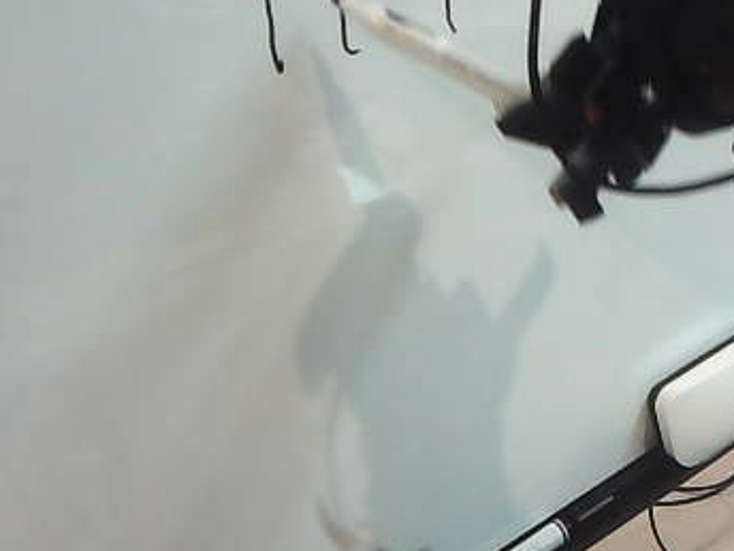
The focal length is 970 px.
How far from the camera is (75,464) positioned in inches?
19.85

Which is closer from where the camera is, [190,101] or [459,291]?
[190,101]

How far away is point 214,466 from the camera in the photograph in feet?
1.758

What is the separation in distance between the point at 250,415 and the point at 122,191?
14.0cm

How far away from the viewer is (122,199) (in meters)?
0.479

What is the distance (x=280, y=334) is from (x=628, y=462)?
283 millimetres

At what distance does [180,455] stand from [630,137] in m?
0.295

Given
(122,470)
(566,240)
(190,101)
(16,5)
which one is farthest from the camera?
(566,240)

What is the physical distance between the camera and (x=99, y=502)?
515 millimetres

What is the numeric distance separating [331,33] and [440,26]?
0.210 feet

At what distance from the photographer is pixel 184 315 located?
1.662 ft

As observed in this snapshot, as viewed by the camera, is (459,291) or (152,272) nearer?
(152,272)

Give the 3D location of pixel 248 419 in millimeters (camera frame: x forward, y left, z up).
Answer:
(537, 62, -76)

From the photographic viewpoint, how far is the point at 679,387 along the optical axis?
0.649 meters

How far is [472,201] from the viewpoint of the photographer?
0.561 metres

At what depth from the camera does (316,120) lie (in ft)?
1.666

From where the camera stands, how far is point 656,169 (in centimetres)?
61.2

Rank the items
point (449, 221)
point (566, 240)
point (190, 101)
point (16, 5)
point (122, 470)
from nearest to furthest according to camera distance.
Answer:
point (16, 5), point (190, 101), point (122, 470), point (449, 221), point (566, 240)

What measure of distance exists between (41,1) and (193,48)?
0.223 ft

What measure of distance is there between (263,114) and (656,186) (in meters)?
0.259

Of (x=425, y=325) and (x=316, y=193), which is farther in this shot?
(x=425, y=325)

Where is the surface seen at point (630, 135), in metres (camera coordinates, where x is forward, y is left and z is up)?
(0.360, -0.100, 0.053)

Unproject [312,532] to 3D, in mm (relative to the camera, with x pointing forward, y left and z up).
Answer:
(573, 29, -145)
